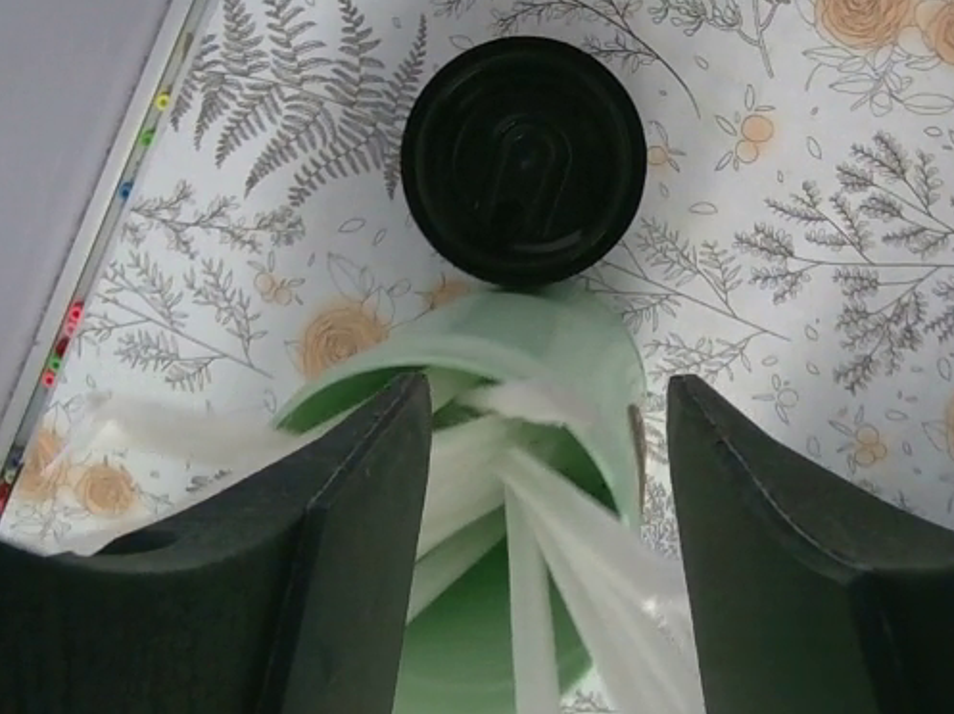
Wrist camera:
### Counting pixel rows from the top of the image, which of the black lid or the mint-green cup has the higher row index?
The mint-green cup

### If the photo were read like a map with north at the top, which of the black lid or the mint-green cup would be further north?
The black lid

